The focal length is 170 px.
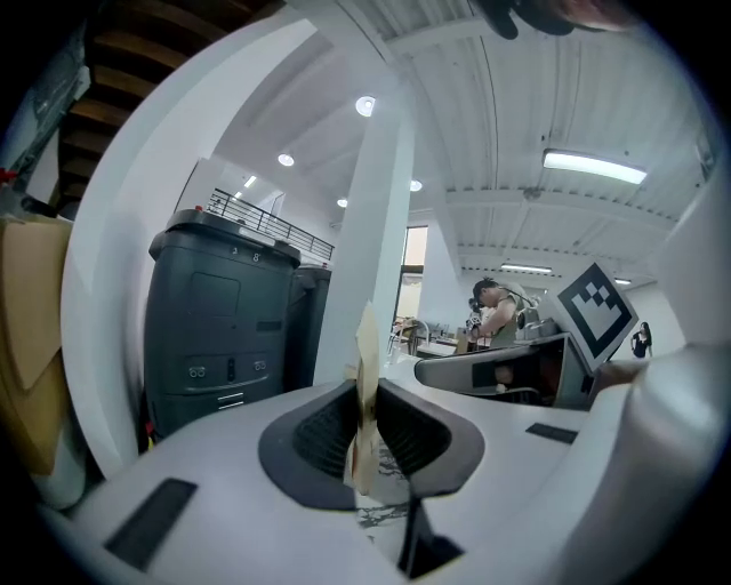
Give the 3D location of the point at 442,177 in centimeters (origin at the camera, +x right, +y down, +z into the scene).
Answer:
(94.1, -140.5, 174.3)

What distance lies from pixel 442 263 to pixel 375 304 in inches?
216.60

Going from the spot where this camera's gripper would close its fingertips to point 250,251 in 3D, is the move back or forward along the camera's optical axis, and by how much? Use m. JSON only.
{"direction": "forward", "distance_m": 0.411}

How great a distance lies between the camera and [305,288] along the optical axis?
99.7cm

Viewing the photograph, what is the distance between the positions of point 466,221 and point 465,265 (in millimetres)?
2658

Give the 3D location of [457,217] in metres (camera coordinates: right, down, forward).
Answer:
(1.586, -1.307, 2.596)

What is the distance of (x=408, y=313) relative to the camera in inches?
232.24

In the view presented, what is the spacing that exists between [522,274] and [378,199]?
574.4 centimetres

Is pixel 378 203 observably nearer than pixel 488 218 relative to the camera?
Yes

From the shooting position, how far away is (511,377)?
3.85 inches

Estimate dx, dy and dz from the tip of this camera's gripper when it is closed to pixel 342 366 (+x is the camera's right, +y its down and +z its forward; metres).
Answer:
(-0.096, 0.232, 0.538)

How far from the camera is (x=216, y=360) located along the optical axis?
0.43 meters

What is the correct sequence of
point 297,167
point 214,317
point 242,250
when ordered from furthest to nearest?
point 297,167
point 242,250
point 214,317

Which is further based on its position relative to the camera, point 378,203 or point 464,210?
point 464,210

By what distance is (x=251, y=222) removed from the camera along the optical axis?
4584mm

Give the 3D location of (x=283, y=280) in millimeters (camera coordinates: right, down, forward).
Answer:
(-328, -55, 664)

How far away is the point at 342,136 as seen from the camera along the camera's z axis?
3316mm

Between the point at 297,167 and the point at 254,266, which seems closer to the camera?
the point at 254,266

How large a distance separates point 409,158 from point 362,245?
1.988 feet

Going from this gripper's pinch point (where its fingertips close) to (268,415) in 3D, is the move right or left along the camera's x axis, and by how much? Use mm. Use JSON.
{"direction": "left", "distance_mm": 48}

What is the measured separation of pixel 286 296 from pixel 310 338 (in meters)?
0.39

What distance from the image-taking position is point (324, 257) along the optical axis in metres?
7.03

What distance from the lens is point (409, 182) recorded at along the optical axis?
79.2cm

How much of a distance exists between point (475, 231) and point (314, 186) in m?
5.39

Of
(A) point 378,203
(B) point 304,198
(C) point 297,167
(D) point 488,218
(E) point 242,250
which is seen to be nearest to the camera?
(E) point 242,250

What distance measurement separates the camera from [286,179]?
4.81 meters

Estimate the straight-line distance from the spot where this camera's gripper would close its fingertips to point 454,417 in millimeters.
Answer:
64
